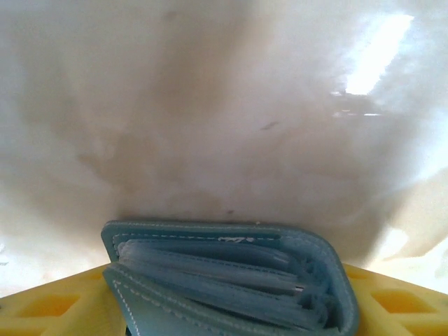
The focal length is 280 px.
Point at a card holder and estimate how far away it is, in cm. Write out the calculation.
Pixel: (269, 280)
Edges: (105, 278), (346, 278)
Size in pixels = 346 - 105 = 241 px
Physical size: about 6.6 cm
Distance from the camera = focal length * physical size / size in pixels = 280 * 6.6 / 241 = 7.7 cm
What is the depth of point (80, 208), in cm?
9.4
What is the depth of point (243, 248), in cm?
8.4
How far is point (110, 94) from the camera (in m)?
0.070
